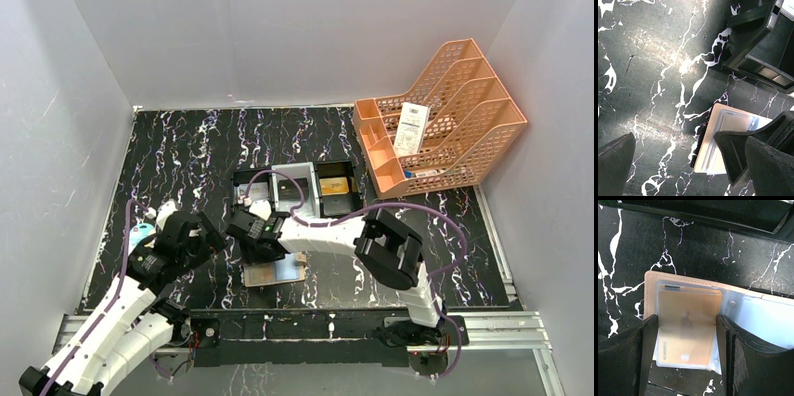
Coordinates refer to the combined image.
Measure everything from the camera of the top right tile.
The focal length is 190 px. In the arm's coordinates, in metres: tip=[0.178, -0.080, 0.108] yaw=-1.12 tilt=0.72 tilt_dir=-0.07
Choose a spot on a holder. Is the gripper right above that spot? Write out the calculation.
Holder: at (705, 149)
Where the gripper would land: (659, 112)
Offset right in the image: about 0.060 m
Offset up in the image: about -0.057 m
Image right, in the arm's axes = (cos(yaw), sin(yaw)) = (cos(-1.12), sin(-1.12)) = (0.436, -0.900)
Image up, in the arm's axes = (-sin(yaw), cos(yaw)) = (0.900, 0.436)
Move = offset right * image right + offset up * image up = 0.060 * (0.436, -0.900) + (-0.057) * (0.900, 0.436) = (-0.025, -0.079) m
Goal = tip + move = (0.178, -0.080) + (-0.025, -0.079) = (0.153, -0.159) m
Length of the move = sqrt((-0.025)^2 + (-0.079)^2) = 0.083 m
Lined up (within 0.02 m)? 0.083 >= 0.02, so no
